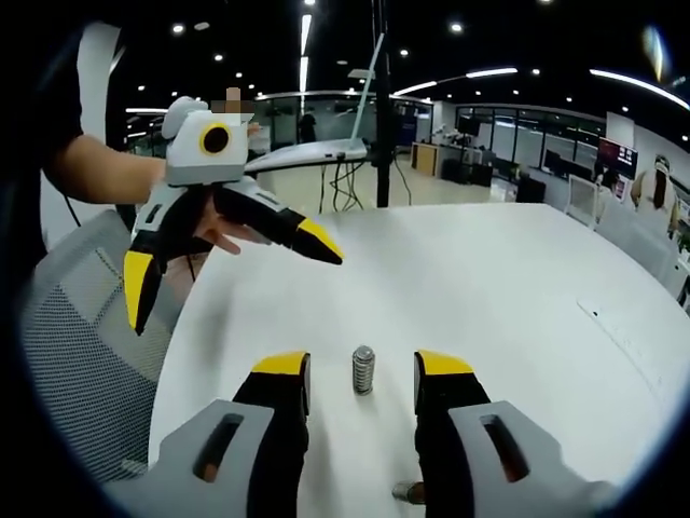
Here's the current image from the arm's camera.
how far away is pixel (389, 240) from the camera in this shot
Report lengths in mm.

417

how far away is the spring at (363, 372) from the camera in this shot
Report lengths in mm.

149

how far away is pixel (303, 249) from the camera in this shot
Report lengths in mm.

192

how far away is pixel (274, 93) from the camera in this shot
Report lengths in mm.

4435

